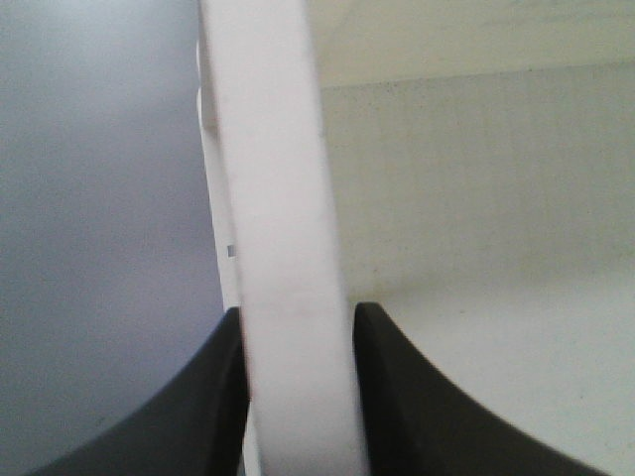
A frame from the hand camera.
1. Is the separation between the spot at pixel (282, 252) and the camera under 4 cm?
No
2. Distance from camera: which is greater, the spot at pixel (242, 369) or the spot at pixel (534, 261)?
spot at pixel (534, 261)
3. How much distance separates the camera from the spot at pixel (608, 399) in cm?
31
